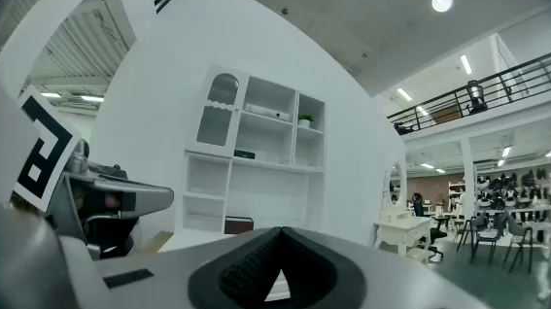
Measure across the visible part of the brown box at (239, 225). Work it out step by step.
Physical size ≈ 19.1 cm
Edges: (224, 225), (253, 225)
Size in the image = 253 − 224 = 29 px
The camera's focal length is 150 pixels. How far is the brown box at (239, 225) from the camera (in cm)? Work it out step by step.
Distance = focal length × physical size ÷ size in the image = 150 × 19.1 ÷ 29 = 98.8 cm
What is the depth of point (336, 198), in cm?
138.5
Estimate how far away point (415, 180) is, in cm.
336.3
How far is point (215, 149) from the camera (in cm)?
84.0
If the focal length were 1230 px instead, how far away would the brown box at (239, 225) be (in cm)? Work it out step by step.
Distance = focal length × physical size ÷ size in the image = 1230 × 19.1 ÷ 29 = 810.1 cm
